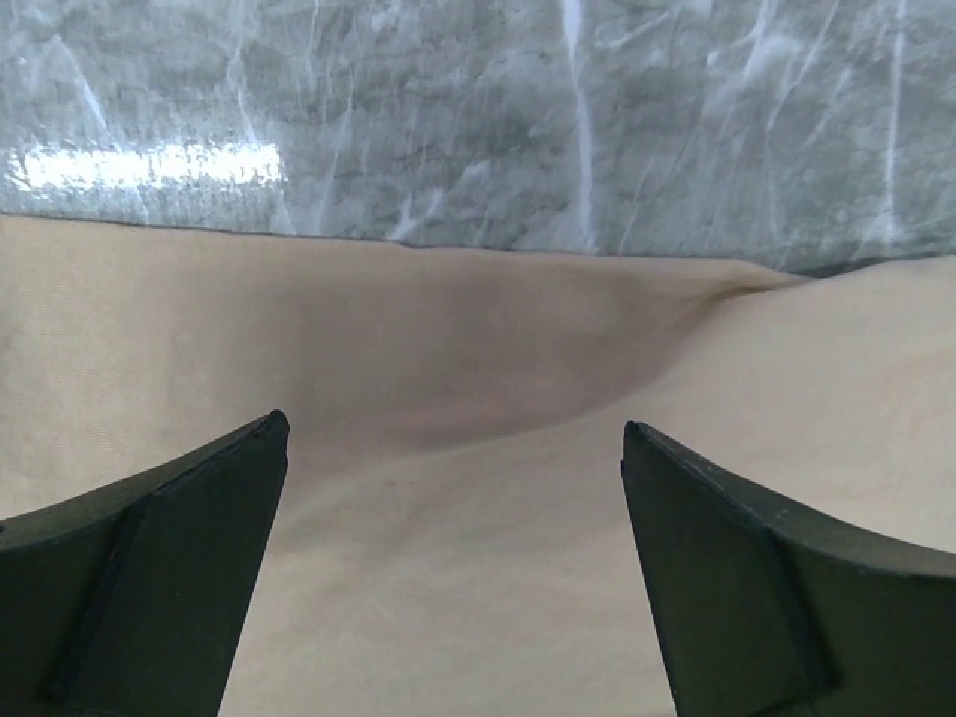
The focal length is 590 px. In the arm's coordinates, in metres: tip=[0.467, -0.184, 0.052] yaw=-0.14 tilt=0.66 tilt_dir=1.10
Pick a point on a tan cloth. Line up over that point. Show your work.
Tan cloth: pixel (453, 571)
Spot straight below the gripper: (429, 390)
Offset right in the image ≈ 0.008 m
Offset up in the image ≈ -0.068 m
Image right, in the arm's axes = (cos(yaw), sin(yaw)) = (cos(-0.14), sin(-0.14)) = (0.990, -0.140)
Image up, in the arm's axes = (-sin(yaw), cos(yaw)) = (0.140, 0.990)
Move = offset right · image right + offset up · image up = 0.008 · (0.990, -0.140) + (-0.068) · (0.140, 0.990) = (-0.002, -0.068) m
Target = tip + move = (0.467, -0.184) + (-0.002, -0.068) = (0.465, -0.252) m
Distance to move = √((-0.002)² + (-0.068)²) = 0.068 m
Already lined up (within 0.02 m)? 0.068 ≥ 0.02, so no
